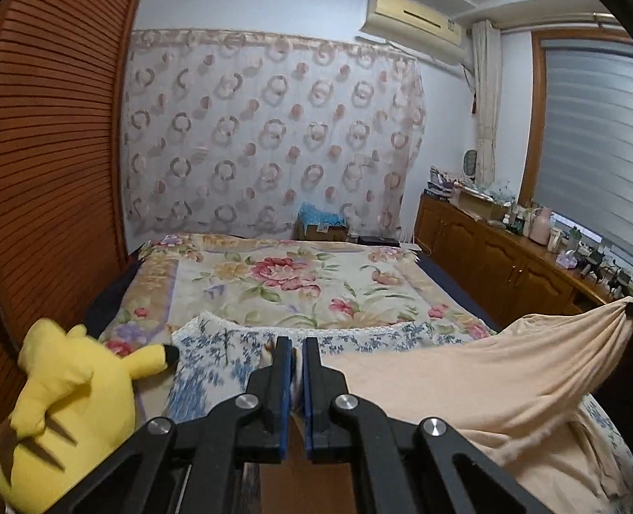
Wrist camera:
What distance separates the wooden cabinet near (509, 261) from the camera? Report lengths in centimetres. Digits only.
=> 139.8
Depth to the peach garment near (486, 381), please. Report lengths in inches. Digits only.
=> 5.8
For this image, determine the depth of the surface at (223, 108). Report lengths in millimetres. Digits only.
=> 1663
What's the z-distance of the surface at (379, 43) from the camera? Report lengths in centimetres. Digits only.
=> 167.8
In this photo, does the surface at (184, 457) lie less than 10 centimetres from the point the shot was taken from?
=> Yes
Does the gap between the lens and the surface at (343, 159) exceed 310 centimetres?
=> No
